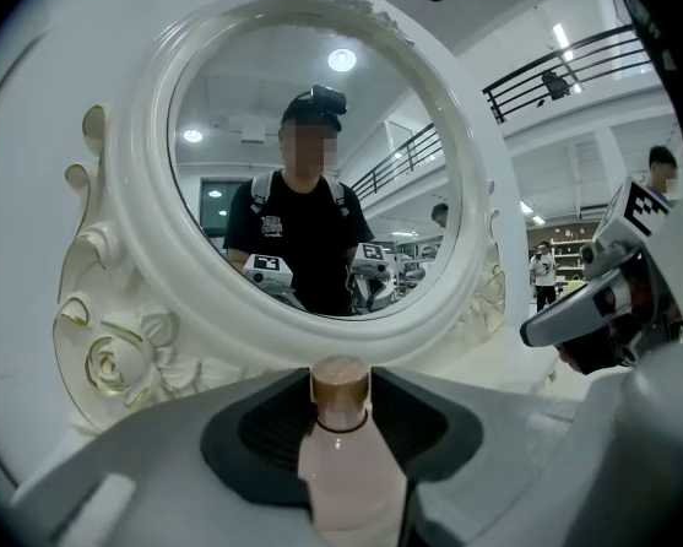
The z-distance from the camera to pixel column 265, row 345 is 4.8 inches.
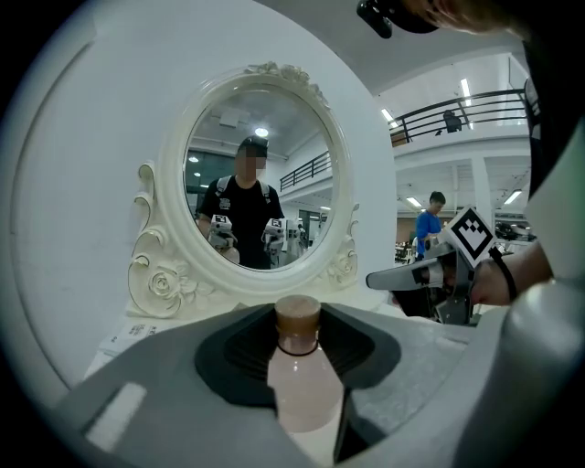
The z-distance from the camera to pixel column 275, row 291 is 12.7 inches.
